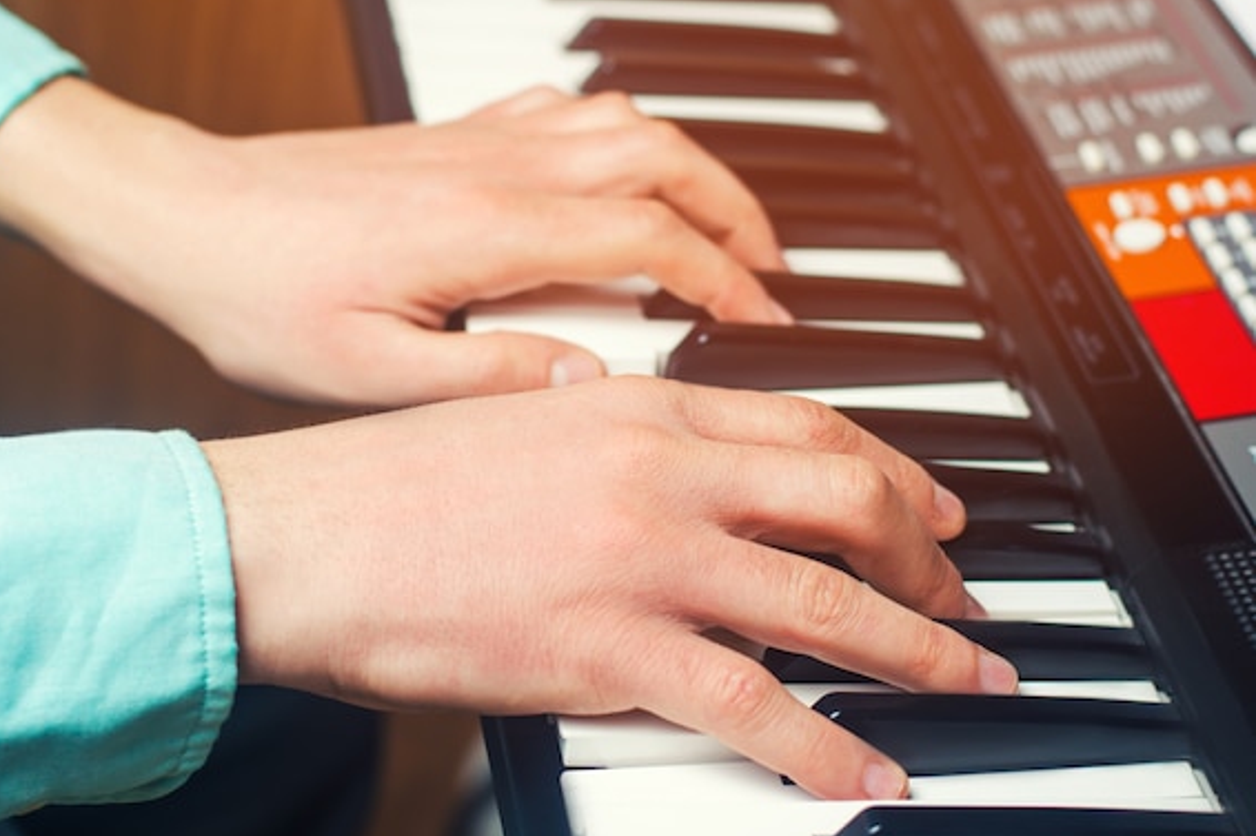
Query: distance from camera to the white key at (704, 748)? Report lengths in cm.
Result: ~54 centimeters
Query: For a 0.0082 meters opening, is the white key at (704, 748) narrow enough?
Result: no
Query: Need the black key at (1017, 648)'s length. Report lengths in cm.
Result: ~9 centimeters
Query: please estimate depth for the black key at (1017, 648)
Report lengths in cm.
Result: ~56 centimeters
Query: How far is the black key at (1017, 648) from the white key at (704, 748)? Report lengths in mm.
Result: ~77 millimeters
